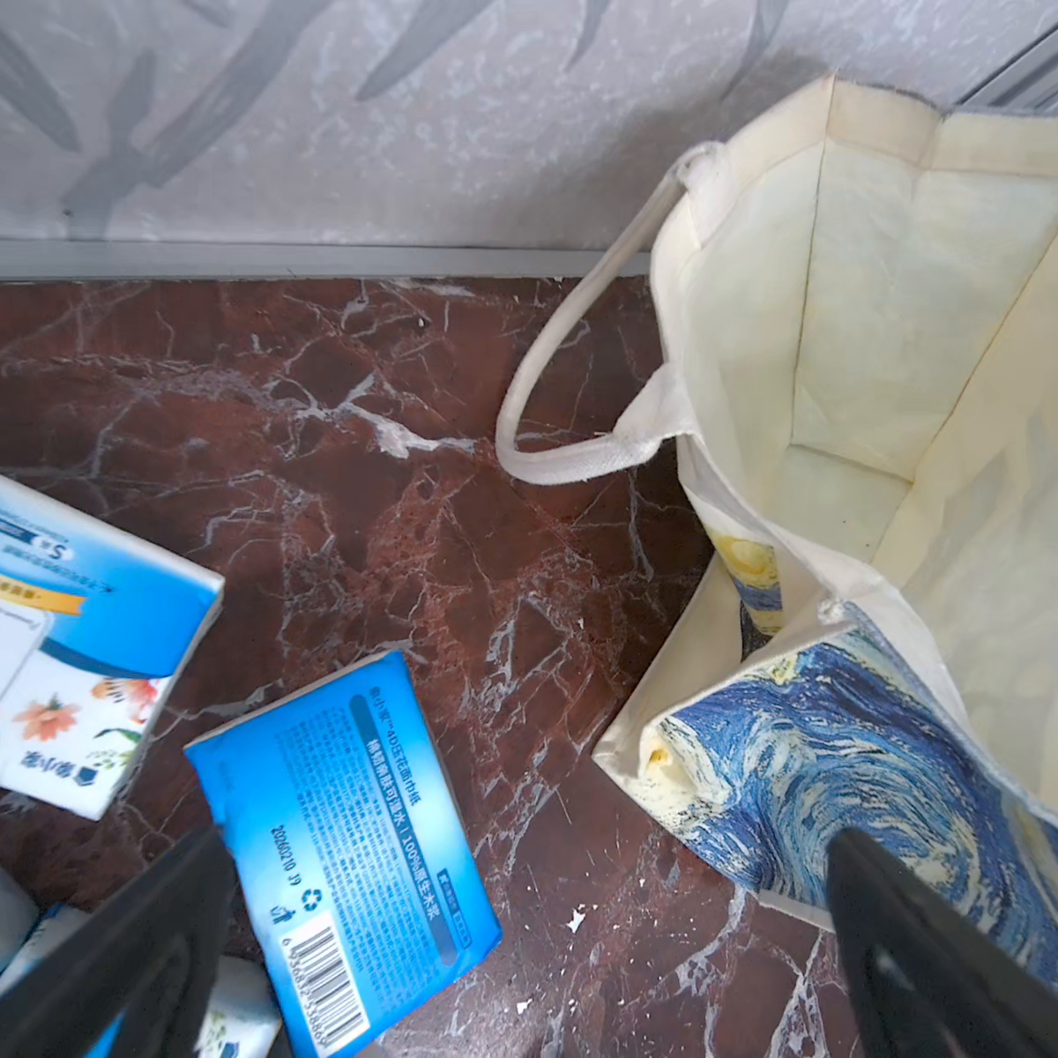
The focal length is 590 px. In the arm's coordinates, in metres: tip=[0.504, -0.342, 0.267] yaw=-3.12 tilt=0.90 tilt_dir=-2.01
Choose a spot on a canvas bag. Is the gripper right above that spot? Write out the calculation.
Canvas bag: at (973, 367)
Spot straight below the gripper: (324, 780)
Error right in the picture ≈ 0.372 m
Error up in the picture ≈ 0.229 m
Picture right, in the arm's axes = (cos(yaw), sin(yaw)) = (cos(-3.12), sin(-3.12)) = (-1.000, -0.022)
Picture up, in the arm's axes = (-sin(yaw), cos(yaw)) = (0.022, -1.000)
Move = error right × picture right + error up × picture up = 0.372 × (-1.000, -0.022) + 0.229 × (0.022, -1.000) = (-0.367, -0.237) m
Goal = tip + move = (0.504, -0.342) + (-0.367, -0.237) = (0.137, -0.579) m
Length of the move = √((-0.367)² + (-0.237)²) = 0.437 m
Lined up (within 0.02 m)? 0.437 ≥ 0.02, so no
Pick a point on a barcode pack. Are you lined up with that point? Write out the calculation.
Barcode pack: at (341, 842)
Spot straight below the gripper: (324, 780)
Error right in the picture ≈ 0.009 m
Error up in the picture ≈ -0.022 m
Picture right, in the arm's axes = (cos(yaw), sin(yaw)) = (cos(-3.12), sin(-3.12)) = (-1.000, -0.022)
Picture up, in the arm's axes = (-sin(yaw), cos(yaw)) = (0.022, -1.000)
Move = error right × picture right + error up × picture up = 0.009 × (-1.000, -0.022) + (-0.022) × (0.022, -1.000) = (-0.009, 0.022) m
Goal = tip + move = (0.504, -0.342) + (-0.009, 0.022) = (0.495, -0.320) m
Length of the move = √((-0.009)² + 0.022²) = 0.024 m
Lined up (within 0.02 m)? 0.024 ≥ 0.02, so no
